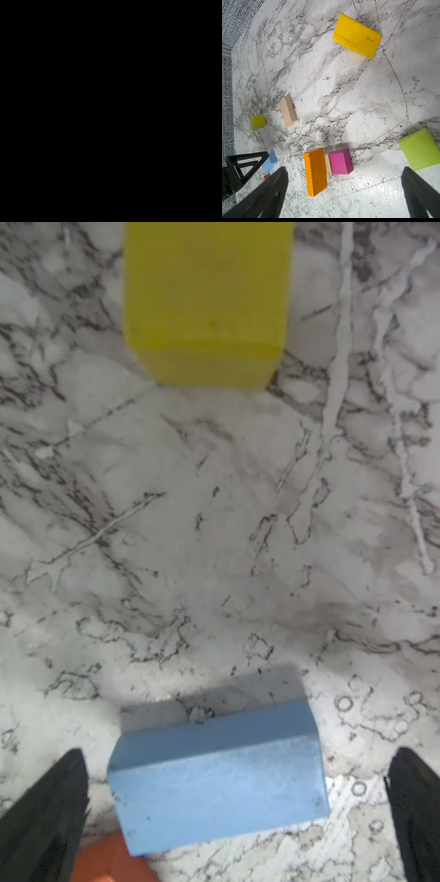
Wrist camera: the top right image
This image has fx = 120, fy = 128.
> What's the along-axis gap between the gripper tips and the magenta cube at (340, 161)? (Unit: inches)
2.5 inches
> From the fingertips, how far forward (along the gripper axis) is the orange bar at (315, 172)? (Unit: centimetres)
5.8 centimetres
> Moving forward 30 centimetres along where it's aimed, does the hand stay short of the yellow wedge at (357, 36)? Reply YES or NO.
NO
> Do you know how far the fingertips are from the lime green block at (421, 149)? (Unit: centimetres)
8.0 centimetres
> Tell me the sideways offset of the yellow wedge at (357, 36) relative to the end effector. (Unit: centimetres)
right by 1.7 centimetres
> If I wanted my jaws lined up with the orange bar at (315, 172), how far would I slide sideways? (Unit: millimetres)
left by 42 millimetres
